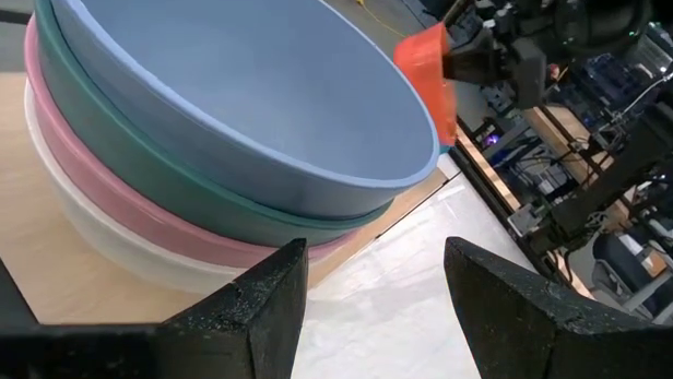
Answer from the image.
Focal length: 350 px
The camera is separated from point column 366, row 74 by 19.3 centimetres.
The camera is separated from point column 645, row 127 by 54.2 centimetres.
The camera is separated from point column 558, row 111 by 202.7 centimetres.
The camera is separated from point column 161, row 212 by 10.2 centimetres.
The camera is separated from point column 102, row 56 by 8.3 centimetres.
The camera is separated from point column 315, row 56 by 19.6 centimetres.
